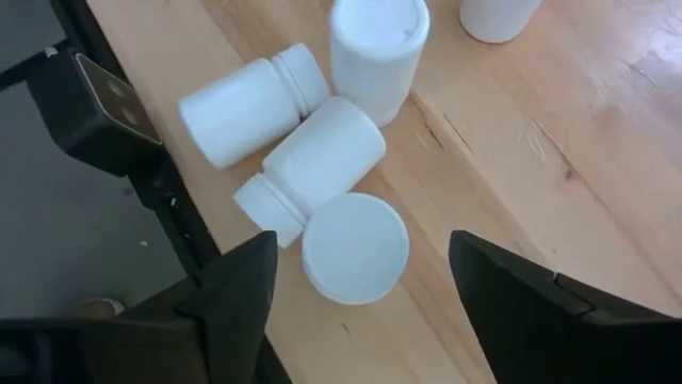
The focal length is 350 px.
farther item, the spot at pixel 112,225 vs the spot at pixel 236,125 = spot at pixel 112,225
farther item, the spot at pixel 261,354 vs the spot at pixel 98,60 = spot at pixel 98,60
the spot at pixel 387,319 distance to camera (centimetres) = 17.4
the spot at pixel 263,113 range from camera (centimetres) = 16.8
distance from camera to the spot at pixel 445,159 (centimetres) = 19.3
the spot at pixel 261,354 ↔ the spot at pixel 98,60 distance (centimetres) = 20.5
